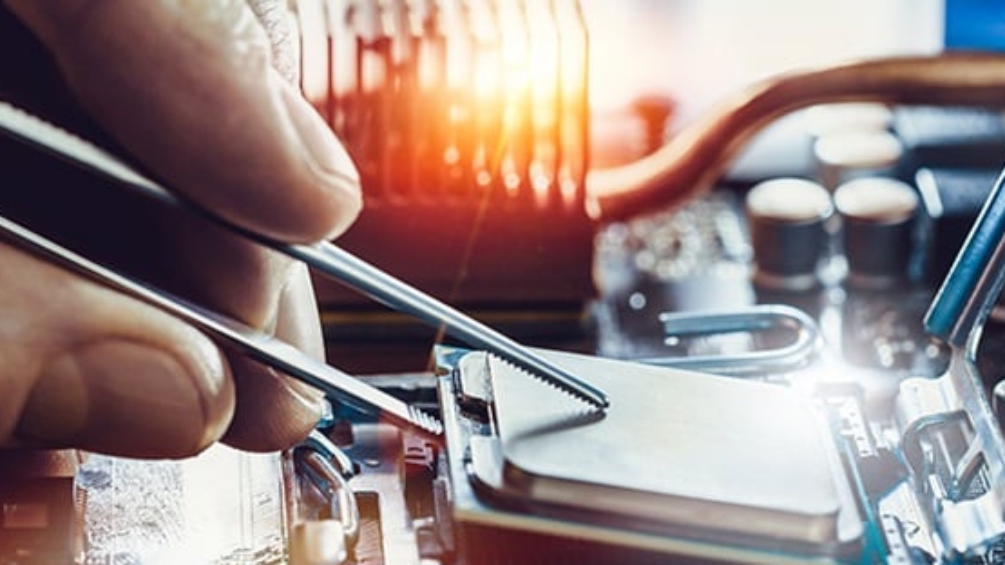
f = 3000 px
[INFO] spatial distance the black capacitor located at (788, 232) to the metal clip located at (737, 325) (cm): 4.3
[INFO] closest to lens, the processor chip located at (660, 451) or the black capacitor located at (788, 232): processor chip
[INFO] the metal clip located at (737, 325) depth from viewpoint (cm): 29.4
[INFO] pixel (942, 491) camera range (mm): 263
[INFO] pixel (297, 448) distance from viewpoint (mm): 273
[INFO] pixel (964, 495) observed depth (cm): 26.2
